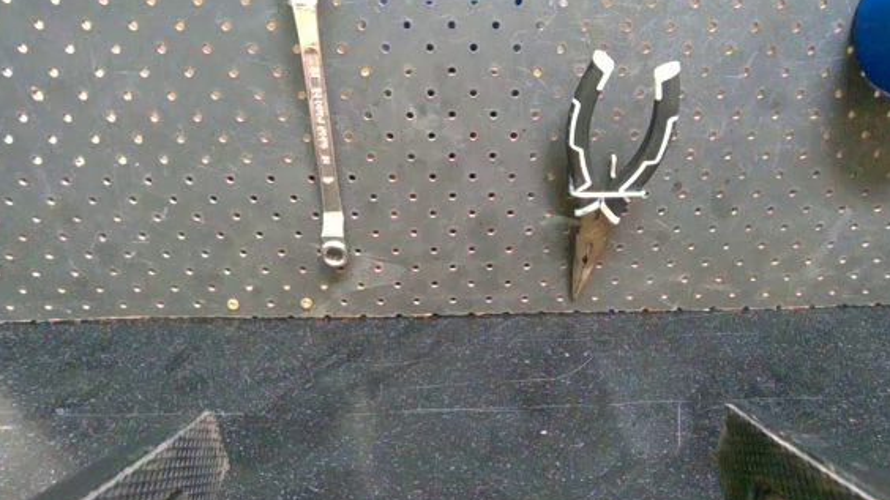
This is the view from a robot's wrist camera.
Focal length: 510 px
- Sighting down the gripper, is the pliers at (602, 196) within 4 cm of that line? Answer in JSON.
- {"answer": false}
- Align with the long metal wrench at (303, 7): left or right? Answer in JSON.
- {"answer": "left"}
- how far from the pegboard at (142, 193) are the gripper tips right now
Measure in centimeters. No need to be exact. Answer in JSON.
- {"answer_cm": 32}
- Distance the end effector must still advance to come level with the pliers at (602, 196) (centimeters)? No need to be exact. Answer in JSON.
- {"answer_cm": 22}
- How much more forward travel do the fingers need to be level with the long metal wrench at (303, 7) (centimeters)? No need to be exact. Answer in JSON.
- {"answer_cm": 24}
